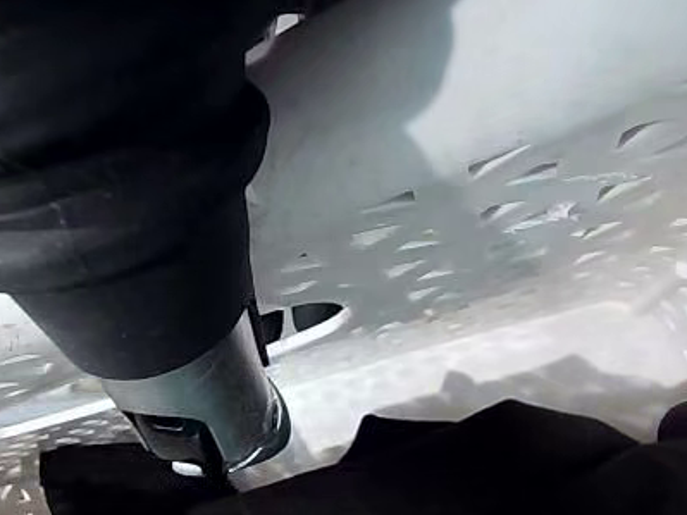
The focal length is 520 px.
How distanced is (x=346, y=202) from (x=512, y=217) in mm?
40

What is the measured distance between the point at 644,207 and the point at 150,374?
111 mm

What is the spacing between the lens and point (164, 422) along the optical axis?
3.11 inches

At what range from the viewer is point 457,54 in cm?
6.7

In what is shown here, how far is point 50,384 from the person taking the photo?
11.0 cm

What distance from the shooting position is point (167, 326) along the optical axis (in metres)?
0.063

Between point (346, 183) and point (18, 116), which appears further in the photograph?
point (346, 183)

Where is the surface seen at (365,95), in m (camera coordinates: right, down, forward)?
(0.003, -0.021, 0.069)

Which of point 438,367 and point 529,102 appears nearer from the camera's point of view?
point 529,102

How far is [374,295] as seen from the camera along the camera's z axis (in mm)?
140

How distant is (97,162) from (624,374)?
0.239m

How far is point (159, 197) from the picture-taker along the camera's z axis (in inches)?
1.95

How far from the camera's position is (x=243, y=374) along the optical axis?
80 mm

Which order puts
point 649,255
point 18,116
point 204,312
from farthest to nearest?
point 649,255 > point 204,312 > point 18,116

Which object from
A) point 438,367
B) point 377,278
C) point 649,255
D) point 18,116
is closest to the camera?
point 18,116

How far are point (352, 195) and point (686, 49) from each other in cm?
4.3

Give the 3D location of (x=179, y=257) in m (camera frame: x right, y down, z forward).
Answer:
(-0.018, 0.000, 0.056)

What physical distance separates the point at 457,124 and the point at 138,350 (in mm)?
51

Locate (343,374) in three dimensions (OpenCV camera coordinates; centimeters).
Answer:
(-0.1, 5.5, 24.6)

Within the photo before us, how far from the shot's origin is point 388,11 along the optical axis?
0.214ft

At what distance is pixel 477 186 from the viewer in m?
0.086
